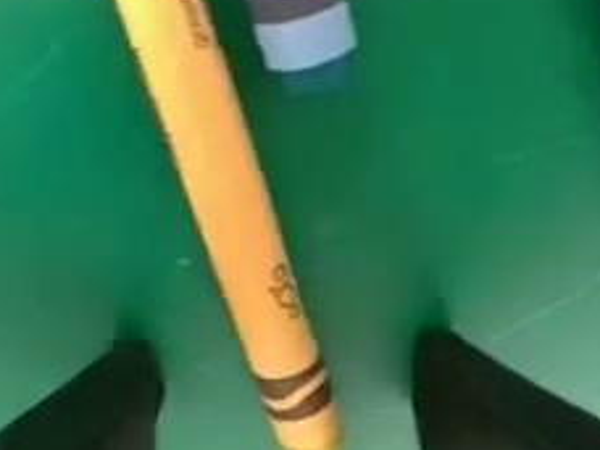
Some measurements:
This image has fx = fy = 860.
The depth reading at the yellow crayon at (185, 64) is 8.6 cm.
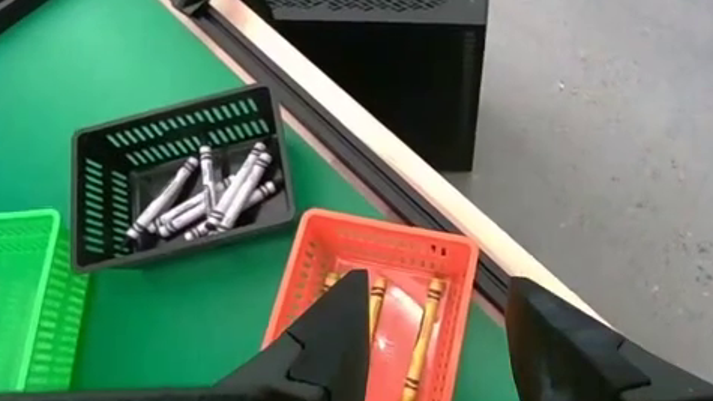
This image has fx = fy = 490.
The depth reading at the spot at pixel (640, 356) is 6.3 cm.
